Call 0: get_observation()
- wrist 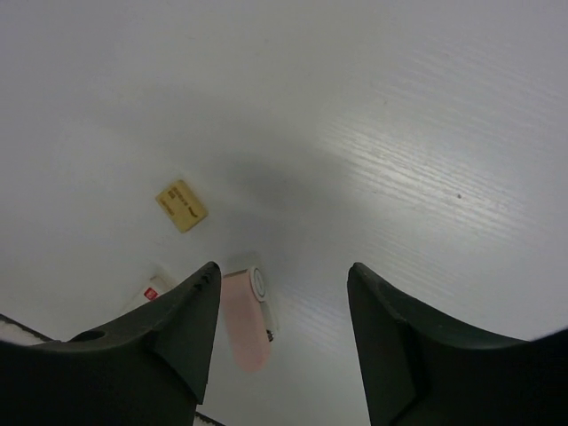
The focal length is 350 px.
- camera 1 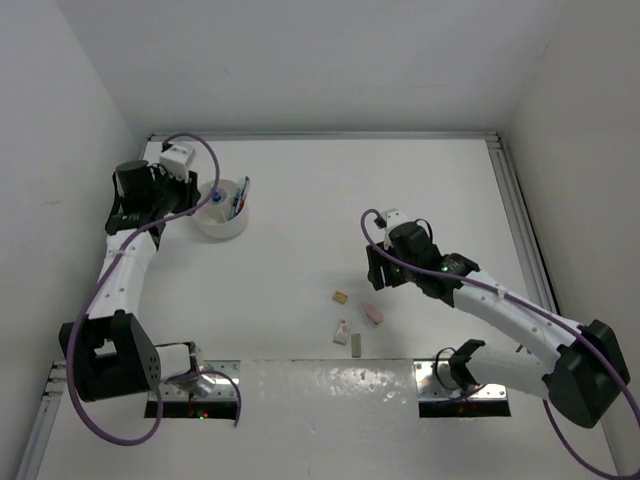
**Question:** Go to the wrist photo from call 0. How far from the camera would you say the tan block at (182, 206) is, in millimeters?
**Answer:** 243 mm

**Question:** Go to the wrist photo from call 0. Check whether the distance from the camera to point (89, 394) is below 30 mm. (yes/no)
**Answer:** no

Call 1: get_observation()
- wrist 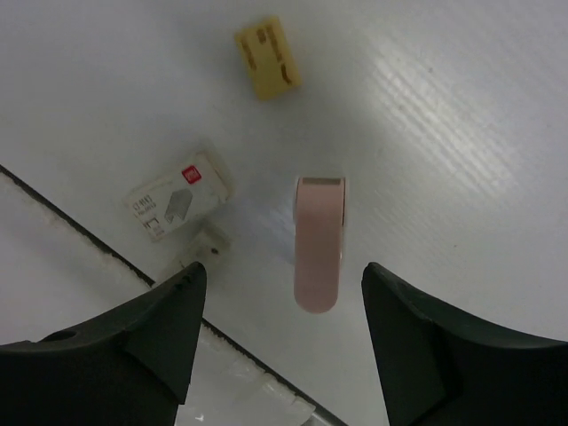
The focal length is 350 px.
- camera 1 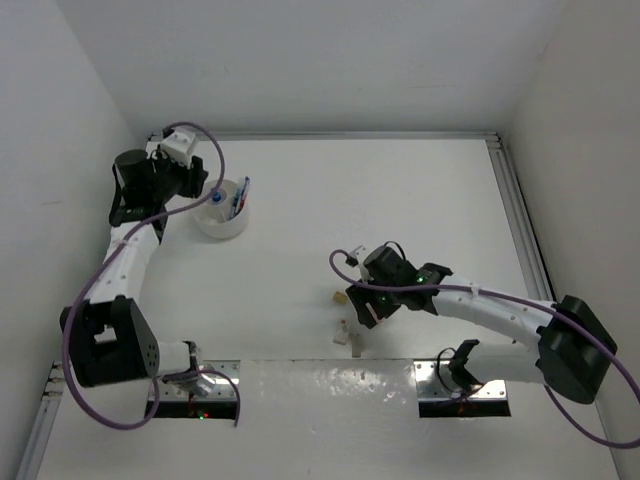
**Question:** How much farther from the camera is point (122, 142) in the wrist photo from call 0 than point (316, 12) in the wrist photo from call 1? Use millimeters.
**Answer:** 96 mm

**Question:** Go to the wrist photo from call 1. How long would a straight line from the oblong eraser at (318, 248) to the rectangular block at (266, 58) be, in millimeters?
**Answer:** 90 mm

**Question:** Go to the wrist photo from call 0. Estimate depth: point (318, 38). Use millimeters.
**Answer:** 227 mm

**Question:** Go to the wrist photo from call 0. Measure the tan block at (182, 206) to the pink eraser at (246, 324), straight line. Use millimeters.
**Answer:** 92 mm

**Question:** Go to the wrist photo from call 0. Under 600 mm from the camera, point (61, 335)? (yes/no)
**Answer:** yes

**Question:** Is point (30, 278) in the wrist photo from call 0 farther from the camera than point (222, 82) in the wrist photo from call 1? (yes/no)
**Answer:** yes

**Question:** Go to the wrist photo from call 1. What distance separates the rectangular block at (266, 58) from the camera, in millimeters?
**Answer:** 158 mm

